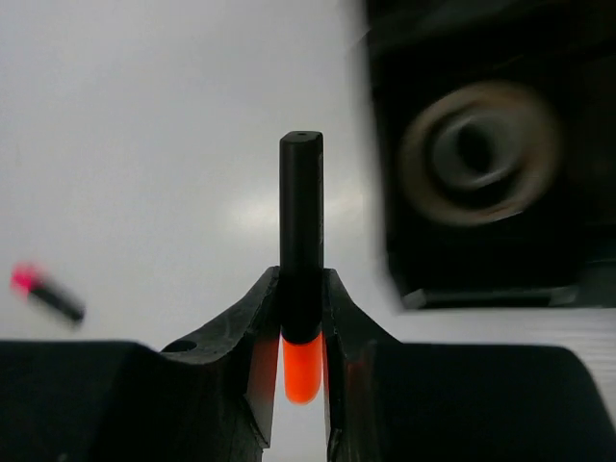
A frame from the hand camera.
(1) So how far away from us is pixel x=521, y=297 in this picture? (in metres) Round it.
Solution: roughly 0.25 m
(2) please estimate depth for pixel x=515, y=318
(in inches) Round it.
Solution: roughly 11 in
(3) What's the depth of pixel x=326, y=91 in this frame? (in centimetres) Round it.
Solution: roughly 30 cm
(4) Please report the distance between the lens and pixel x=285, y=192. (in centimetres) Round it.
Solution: roughly 13 cm
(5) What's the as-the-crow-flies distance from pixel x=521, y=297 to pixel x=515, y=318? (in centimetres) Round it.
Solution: roughly 4 cm
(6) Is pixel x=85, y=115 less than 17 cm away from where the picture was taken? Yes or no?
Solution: no
